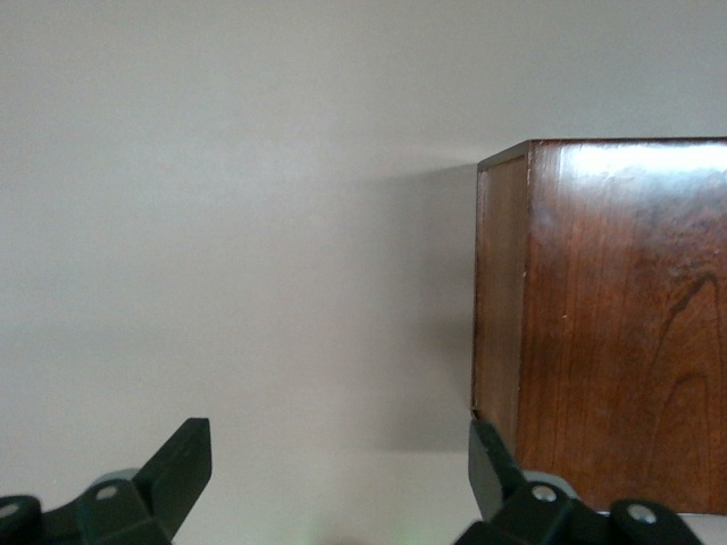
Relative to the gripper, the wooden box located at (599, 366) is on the right.
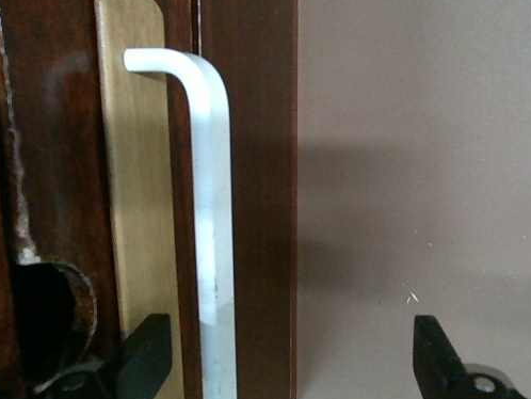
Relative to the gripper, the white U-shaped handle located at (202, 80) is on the left.
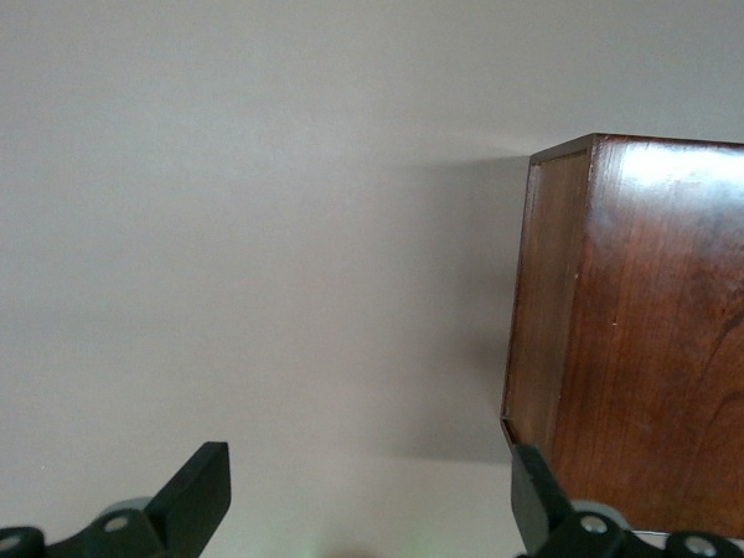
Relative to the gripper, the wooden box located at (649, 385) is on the right.
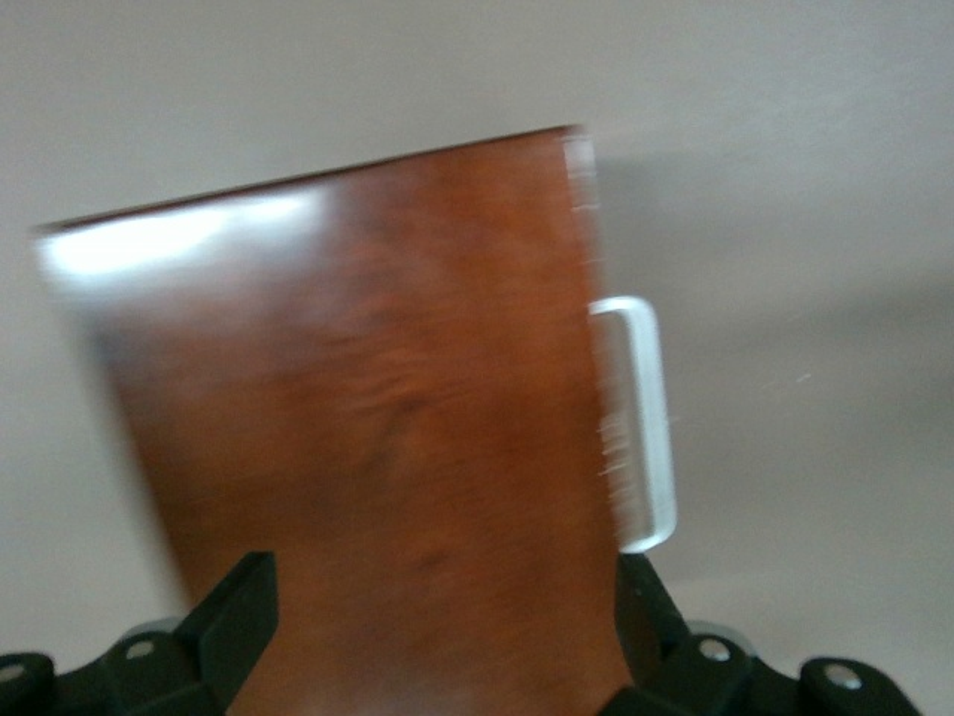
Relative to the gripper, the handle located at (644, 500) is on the right.
